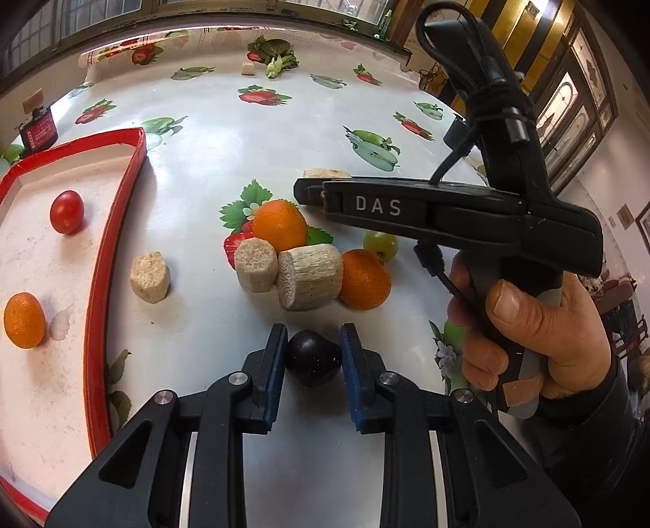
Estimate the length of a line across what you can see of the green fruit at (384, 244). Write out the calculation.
Real size ≈ 2.5 cm
Opposite edges: (366, 232), (396, 253)
Size in pixels = √((396 − 366)² + (253 − 232)²) = 37 px
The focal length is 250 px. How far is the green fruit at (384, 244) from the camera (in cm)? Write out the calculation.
Depth = focal length × real size / size in pixels = 250 × 2.5 / 37 = 16.9 cm
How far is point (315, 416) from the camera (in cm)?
11.5
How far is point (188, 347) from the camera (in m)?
0.117
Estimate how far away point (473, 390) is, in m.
0.140
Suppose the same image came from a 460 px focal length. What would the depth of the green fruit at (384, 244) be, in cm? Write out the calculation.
Depth = focal length × real size / size in pixels = 460 × 2.5 / 37 = 31.1 cm
